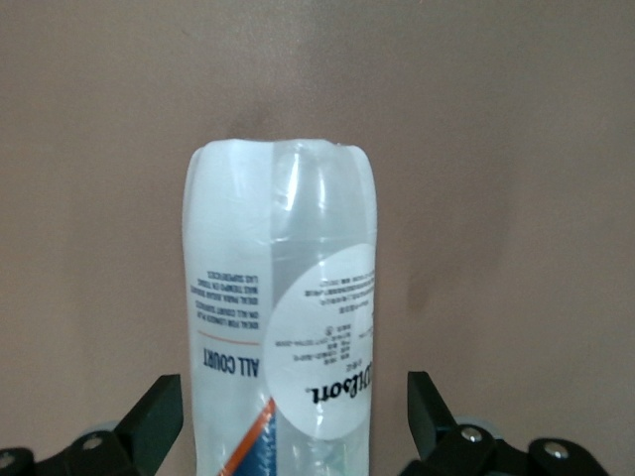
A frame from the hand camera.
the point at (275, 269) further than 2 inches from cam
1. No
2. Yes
2
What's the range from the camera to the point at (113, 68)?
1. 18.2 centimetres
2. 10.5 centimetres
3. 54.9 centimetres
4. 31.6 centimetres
1
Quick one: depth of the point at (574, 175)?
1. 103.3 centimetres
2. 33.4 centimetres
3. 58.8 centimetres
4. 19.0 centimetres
4
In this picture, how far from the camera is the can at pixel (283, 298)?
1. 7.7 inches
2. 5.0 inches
2
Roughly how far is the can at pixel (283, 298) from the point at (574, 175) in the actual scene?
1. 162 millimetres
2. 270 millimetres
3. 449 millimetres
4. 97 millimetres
1
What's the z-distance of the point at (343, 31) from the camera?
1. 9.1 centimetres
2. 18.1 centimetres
2
